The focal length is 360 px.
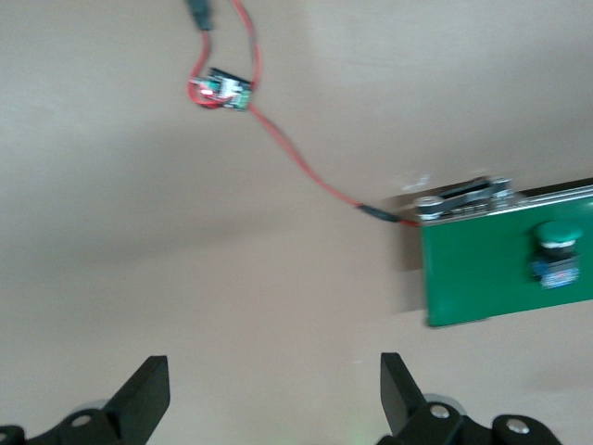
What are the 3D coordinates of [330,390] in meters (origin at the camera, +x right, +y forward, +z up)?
(0.052, 0.603, -0.277)

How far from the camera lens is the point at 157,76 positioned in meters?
0.41

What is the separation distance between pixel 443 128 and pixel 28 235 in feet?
1.84

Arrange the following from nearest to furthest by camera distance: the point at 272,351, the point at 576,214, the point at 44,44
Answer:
the point at 44,44, the point at 576,214, the point at 272,351

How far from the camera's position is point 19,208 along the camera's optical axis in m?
0.46

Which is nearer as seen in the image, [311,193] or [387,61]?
[387,61]

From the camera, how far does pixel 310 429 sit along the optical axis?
2.091 feet

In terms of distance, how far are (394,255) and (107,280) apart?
409 mm

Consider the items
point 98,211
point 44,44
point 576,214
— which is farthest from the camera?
point 98,211

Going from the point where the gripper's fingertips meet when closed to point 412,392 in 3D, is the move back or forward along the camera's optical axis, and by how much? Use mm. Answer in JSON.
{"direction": "back", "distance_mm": 48}

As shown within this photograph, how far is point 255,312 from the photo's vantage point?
0.54m

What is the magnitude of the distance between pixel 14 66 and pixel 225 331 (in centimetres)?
42.5

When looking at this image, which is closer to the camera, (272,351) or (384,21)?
(384,21)

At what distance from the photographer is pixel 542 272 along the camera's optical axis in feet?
1.47

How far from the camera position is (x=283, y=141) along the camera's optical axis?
444 mm

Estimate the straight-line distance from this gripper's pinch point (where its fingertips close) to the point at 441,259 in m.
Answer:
0.33

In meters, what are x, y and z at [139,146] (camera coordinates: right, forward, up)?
(-0.196, 0.439, 0.099)

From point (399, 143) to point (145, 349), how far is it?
48.2 centimetres

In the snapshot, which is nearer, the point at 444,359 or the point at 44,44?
the point at 44,44

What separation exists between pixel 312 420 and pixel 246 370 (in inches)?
6.40

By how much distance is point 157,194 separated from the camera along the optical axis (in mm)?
462

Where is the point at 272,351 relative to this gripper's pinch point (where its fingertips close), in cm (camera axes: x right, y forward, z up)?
(-3.2, 40.3, -13.6)

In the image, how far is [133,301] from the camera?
1.712 feet

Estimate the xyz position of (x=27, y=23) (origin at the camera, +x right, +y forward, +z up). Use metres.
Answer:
(-0.294, 0.386, 0.219)

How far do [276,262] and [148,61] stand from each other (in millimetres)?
294

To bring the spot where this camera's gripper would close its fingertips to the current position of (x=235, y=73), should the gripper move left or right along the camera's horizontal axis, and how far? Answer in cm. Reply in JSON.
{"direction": "left", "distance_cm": 6.3}

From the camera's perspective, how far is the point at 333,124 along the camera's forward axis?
43.9cm
